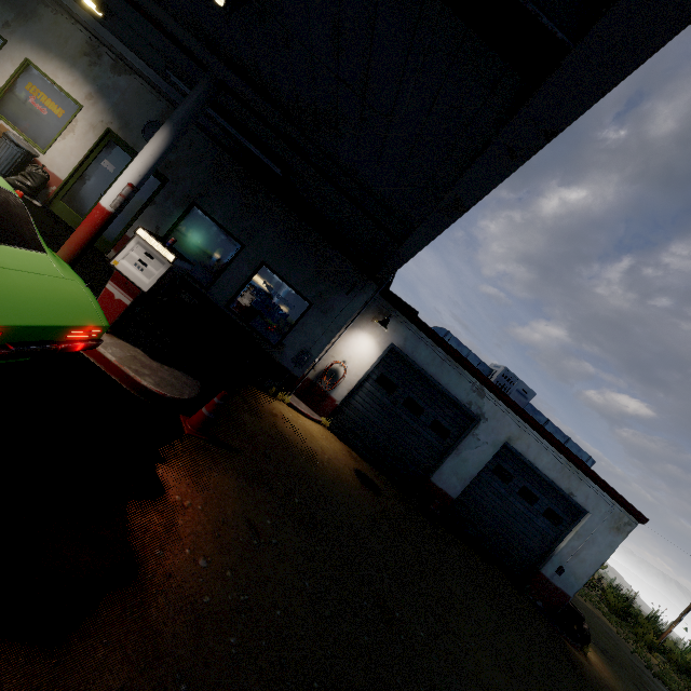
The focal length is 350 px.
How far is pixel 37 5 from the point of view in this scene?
27.7 feet

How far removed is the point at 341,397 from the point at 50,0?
12385 mm

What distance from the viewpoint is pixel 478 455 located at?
34.3 ft

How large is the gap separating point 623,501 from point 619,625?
79.8 feet

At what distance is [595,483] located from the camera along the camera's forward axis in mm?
10594

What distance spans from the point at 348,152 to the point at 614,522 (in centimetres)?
1314

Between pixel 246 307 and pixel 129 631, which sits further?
pixel 246 307

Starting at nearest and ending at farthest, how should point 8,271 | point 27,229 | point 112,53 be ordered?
point 8,271
point 27,229
point 112,53

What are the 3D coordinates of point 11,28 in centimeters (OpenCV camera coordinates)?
(-818, -775, 845)

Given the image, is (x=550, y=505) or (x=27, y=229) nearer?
(x=27, y=229)

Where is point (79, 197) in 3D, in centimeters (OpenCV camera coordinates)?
(-681, -380, 884)

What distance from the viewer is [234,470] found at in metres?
4.89

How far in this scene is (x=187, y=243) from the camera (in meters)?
8.96

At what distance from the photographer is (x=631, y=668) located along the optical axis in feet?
49.3

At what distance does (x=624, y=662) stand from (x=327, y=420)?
58.6 ft

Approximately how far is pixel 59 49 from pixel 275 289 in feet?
25.8

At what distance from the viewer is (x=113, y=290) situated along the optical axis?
197 inches

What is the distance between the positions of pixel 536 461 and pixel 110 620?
11184 mm

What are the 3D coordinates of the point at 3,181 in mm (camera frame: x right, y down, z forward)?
(-3321, -1590, 3357)

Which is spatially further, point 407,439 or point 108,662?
point 407,439

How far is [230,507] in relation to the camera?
13.5ft

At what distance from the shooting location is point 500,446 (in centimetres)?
1048

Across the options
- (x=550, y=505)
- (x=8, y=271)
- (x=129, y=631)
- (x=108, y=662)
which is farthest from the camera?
(x=550, y=505)
